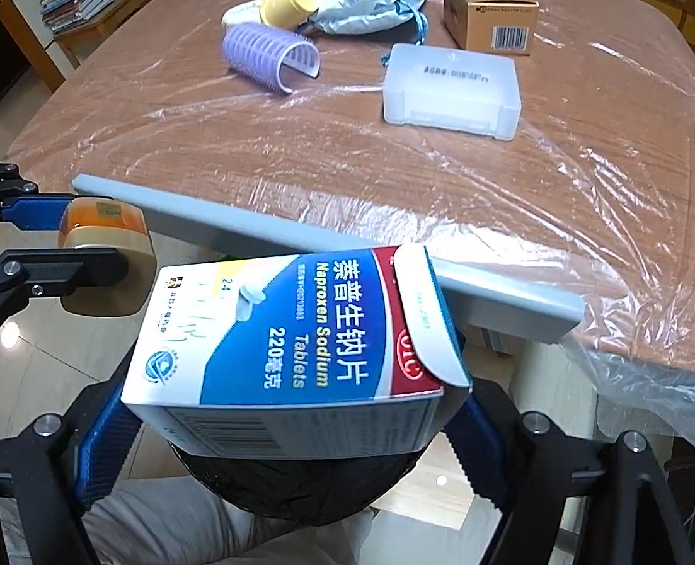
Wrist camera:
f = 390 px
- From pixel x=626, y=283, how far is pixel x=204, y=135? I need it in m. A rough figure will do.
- 0.27 metres
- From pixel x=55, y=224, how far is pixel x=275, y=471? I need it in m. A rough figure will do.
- 0.21 metres
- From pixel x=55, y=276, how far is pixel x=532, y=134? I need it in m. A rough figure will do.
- 0.25 metres
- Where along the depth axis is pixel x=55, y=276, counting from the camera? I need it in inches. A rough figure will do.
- 4 inches
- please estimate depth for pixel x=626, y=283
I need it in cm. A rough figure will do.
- 16 centimetres
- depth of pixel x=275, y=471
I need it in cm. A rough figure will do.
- 24 centimetres
